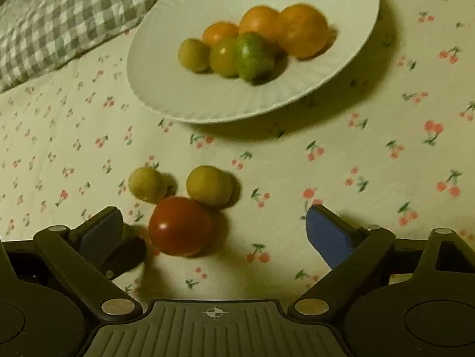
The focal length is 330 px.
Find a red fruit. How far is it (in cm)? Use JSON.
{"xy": [179, 225], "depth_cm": 18.3}
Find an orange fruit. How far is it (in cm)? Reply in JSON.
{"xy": [304, 33], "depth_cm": 20.1}
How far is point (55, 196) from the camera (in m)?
0.290
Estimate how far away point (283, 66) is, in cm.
22.7
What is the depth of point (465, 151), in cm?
15.1
